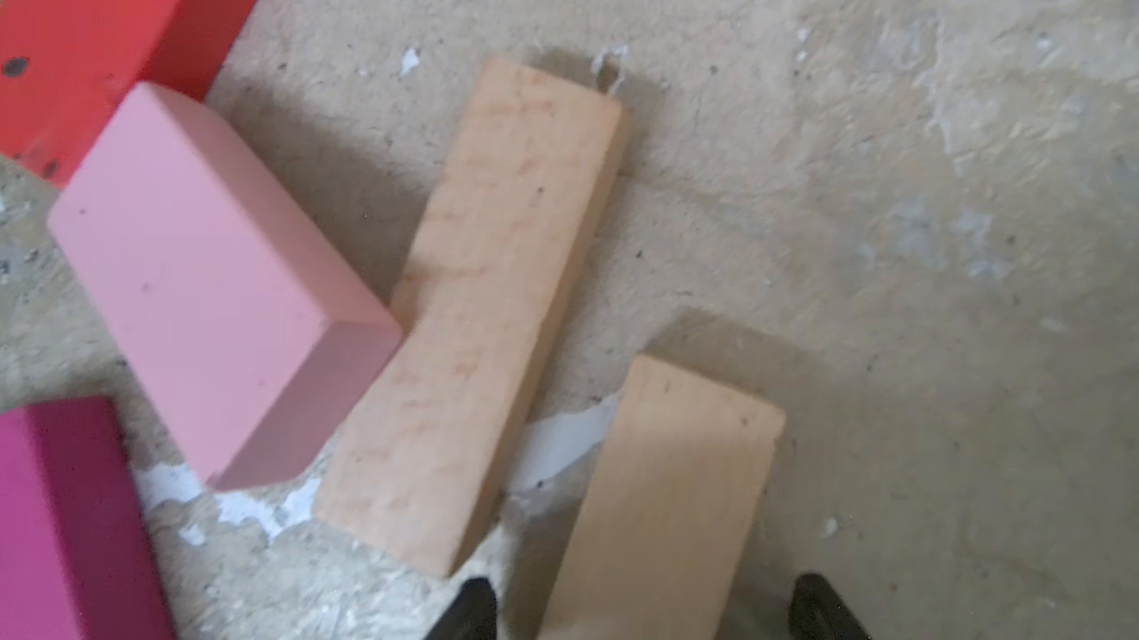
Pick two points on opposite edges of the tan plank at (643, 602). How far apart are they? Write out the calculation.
Physical size ≈ 2.5 cm
Edges: (557, 574), (718, 627)
Apparent size = √((718 - 557)² + (627 - 574)²) = 169 px
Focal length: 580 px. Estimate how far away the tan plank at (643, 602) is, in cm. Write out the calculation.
Depth = focal length × physical size / apparent size = 580 × 2.5 / 169 = 8.6 cm
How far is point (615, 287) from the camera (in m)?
0.106
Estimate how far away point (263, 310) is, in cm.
8.5
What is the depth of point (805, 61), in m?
0.106
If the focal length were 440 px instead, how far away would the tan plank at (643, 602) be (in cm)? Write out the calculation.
Depth = focal length × physical size / apparent size = 440 × 2.5 / 169 = 6.5 cm
